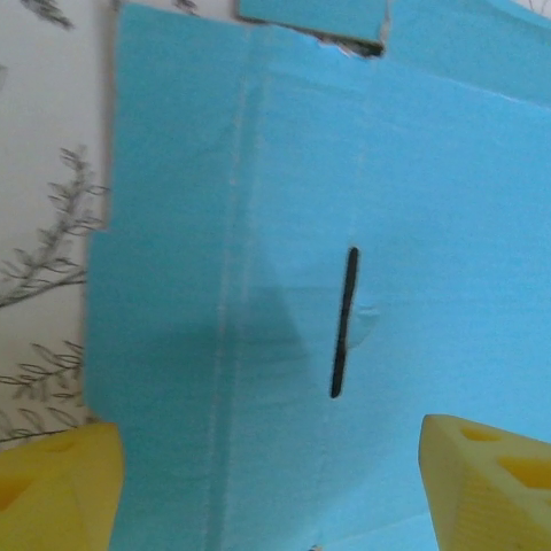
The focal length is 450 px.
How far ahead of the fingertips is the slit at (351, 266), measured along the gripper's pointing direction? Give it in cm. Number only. 3.7
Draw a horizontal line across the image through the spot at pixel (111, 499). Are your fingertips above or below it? above
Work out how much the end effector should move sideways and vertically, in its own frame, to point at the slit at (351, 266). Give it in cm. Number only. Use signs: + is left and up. -2.2, 2.3
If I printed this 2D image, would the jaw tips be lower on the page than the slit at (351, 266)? yes
